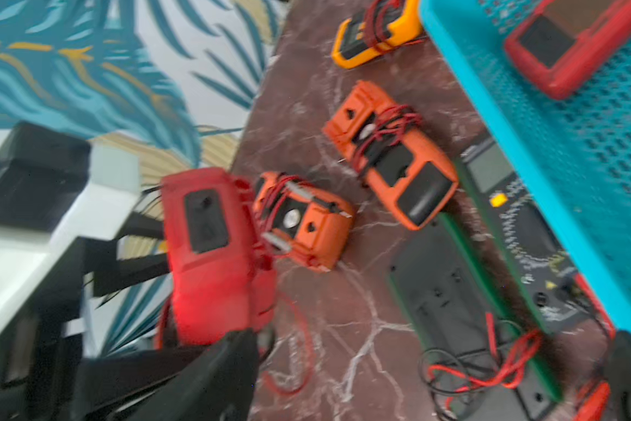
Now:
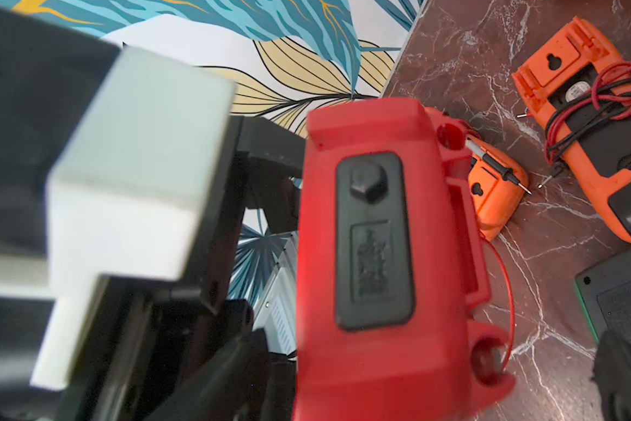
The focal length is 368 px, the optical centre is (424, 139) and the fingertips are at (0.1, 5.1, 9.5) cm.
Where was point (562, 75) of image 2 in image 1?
[356, 122]
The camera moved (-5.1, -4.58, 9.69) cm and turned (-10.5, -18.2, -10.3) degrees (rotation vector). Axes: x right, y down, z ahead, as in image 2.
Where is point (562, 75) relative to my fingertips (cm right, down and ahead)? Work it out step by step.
Match in image 1: (356, 122)
Lens distortion: small
Without the rotation = (356, 122) rotated by (10.5, 18.2, 10.3) degrees = (484, 52)
Shift in x = 484 - 562 = -78 px
Pixels from centre = 484 - 424 = 60 px
Depth = (focal length * move right - pixels from centre * move ahead) / shift = (368 * (-5.1) - 60 * 9.69) / (-78) = (-1876.8 - 581.4) / (-78) = -2458.2 / (-78) = 31.5 cm
Right of the camera ~ 11.8 cm
Down from the camera ~ -5.1 cm
From the fingertips = (right, down, depth) - fingertips = (11.8, -5.1, 31.5) - (0.1, 5.1, 9.5) = (11.7, -10.2, 22.0) cm
Between the fingers? no
